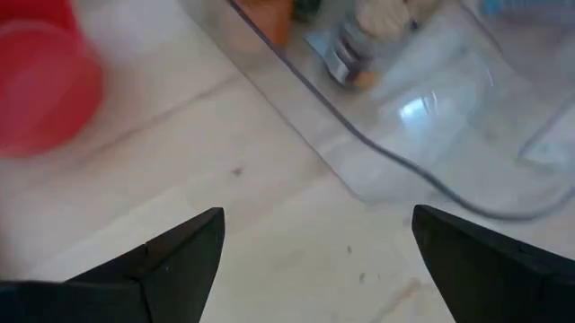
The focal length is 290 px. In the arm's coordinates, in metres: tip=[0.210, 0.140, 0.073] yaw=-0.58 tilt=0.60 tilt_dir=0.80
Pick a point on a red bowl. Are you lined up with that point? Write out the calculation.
Red bowl: pixel (40, 85)
Going straight down, the gripper lands at: (289, 223)
Error right in the image ≈ -0.167 m
Error up in the image ≈ 0.088 m
Image right, in the arm's axes = (cos(yaw), sin(yaw)) = (cos(-0.58), sin(-0.58)) = (0.836, -0.548)
Image up, in the arm's axes = (-sin(yaw), cos(yaw)) = (0.548, 0.836)
Move = error right × image right + error up × image up = -0.167 × (0.836, -0.548) + 0.088 × (0.548, 0.836) = (-0.091, 0.165) m
Goal = tip + move = (0.210, 0.140) + (-0.091, 0.165) = (0.119, 0.305) m
Distance to move = √((-0.091)² + 0.165²) = 0.188 m
Lined up (within 0.02 m)? 0.188 ≥ 0.02, so no
